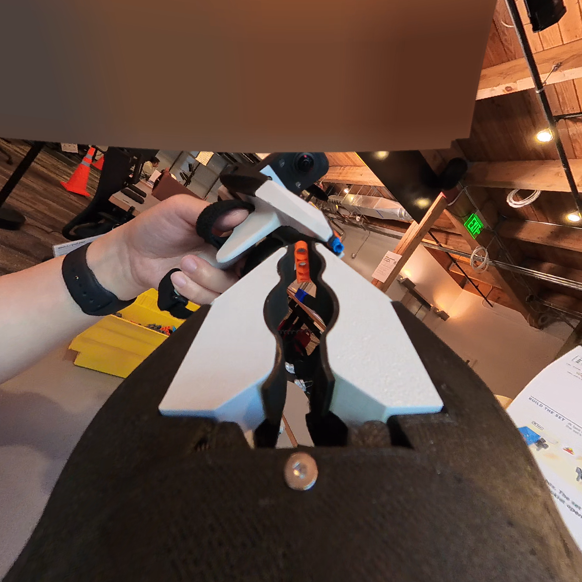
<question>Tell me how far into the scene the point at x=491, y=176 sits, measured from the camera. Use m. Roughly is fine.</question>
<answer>I'd say 3.25m.</answer>
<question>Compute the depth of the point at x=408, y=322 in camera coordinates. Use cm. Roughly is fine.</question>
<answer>It's 9cm away.</answer>
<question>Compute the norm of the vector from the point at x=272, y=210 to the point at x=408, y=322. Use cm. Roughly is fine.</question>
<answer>Around 11cm, point to point.</answer>
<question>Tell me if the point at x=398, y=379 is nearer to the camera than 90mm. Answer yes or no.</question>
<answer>yes</answer>
